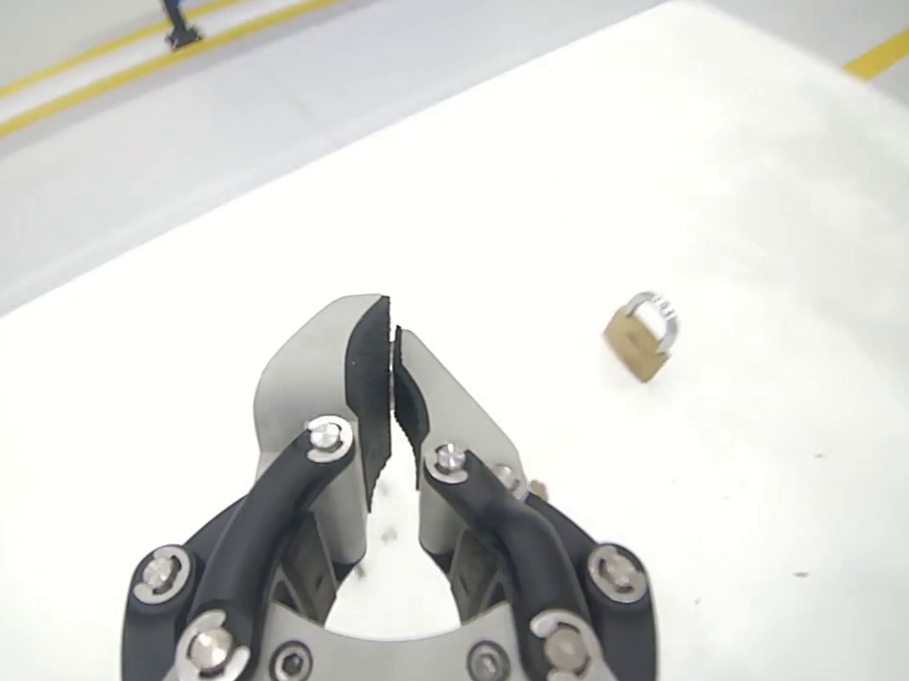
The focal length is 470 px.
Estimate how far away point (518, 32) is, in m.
1.67
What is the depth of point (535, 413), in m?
0.31
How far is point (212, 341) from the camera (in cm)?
35.2
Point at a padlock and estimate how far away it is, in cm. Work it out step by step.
Position in the image: (642, 339)
Endpoints: (620, 307), (669, 356)
Size in the image = sqrt((669 - 620)^2 + (356 - 307)^2) = 69 px
Actual size: about 4.3 cm
Depth = focal length * actual size / size in the image = 470 * 4.3 / 69 = 29.3 cm
